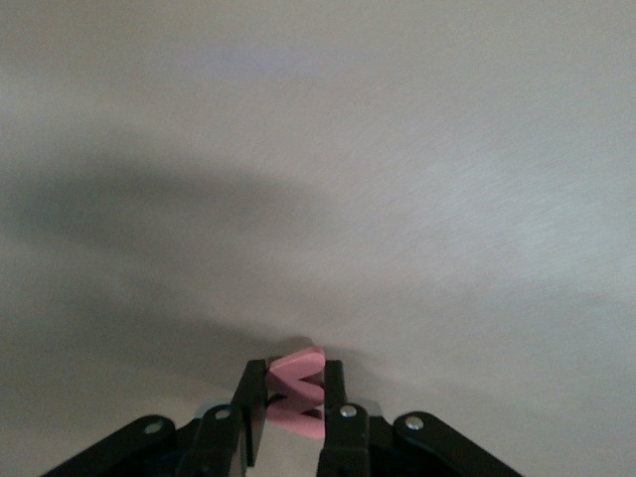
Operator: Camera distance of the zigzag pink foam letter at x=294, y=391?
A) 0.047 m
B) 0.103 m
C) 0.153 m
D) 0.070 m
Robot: C
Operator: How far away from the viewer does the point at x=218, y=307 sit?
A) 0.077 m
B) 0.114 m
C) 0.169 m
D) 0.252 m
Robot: C
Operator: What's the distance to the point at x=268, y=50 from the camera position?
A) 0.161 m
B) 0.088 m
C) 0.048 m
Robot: A
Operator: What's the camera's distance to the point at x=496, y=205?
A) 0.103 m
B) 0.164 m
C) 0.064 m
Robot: B
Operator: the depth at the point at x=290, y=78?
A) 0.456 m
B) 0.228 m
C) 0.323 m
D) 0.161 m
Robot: D
